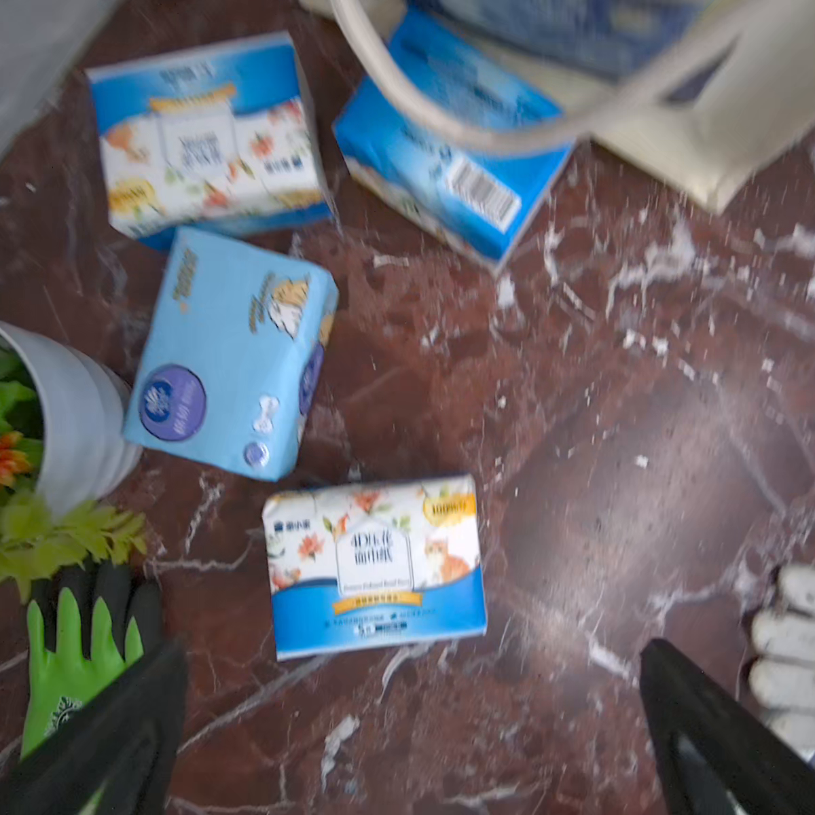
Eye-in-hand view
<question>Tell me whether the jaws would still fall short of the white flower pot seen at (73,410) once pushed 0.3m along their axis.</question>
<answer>No.</answer>
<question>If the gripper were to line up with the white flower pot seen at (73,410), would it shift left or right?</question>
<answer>Going by the photo, left.</answer>
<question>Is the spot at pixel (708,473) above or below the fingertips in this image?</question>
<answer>In the image, the spot at pixel (708,473) is above the fingertips.</answer>
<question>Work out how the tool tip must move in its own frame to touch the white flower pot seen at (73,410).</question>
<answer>Shift 0.192m left, 0.029m down and 0.163m forward.</answer>
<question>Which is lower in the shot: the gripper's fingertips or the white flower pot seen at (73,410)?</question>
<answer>In the shot, the gripper's fingertips appear lower than the white flower pot seen at (73,410).</answer>
